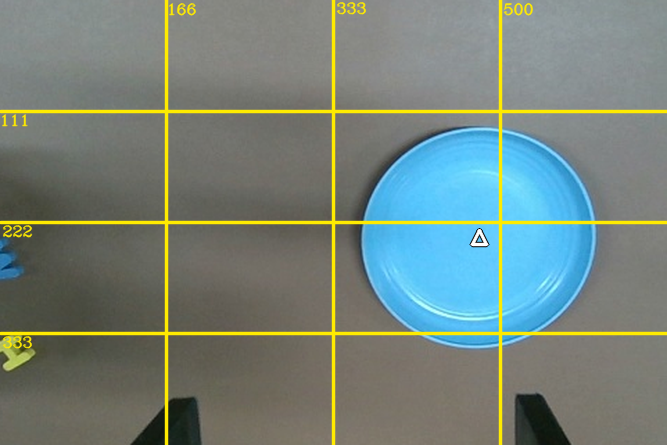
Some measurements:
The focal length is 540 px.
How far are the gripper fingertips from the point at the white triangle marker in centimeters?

32.3 centimeters.

